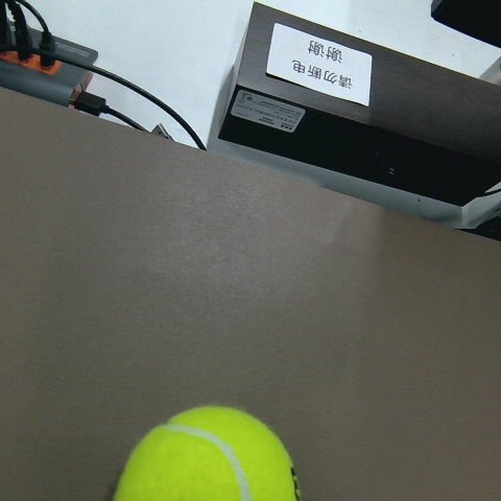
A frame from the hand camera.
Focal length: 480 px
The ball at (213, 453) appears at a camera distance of 6.4in.
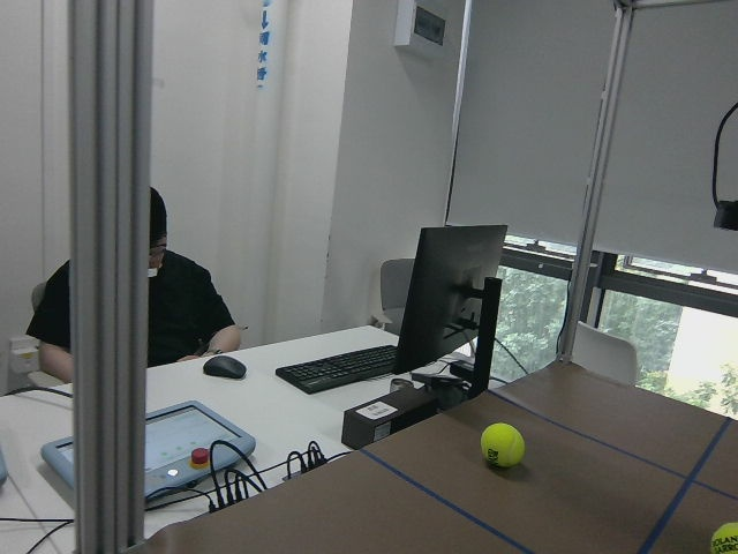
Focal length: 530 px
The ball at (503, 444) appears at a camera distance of 33.4in.
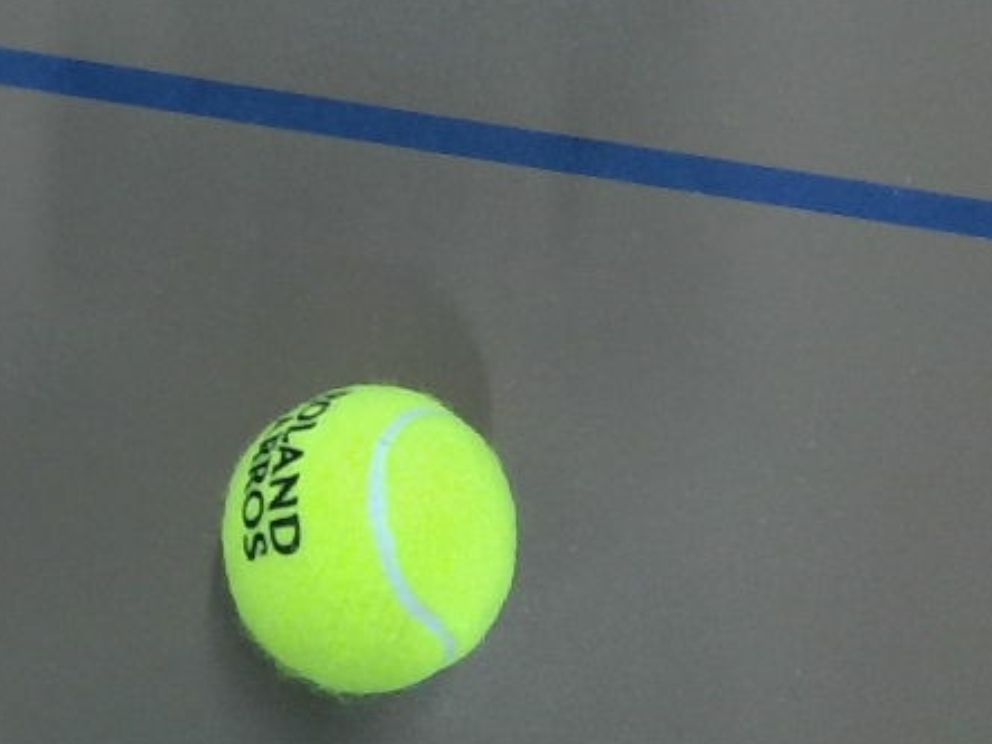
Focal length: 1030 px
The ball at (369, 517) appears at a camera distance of 8.4in.
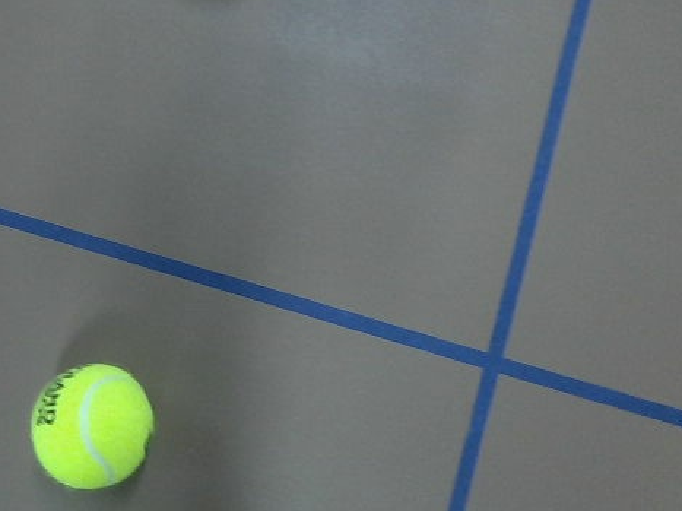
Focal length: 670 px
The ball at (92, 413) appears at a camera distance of 14.2in.
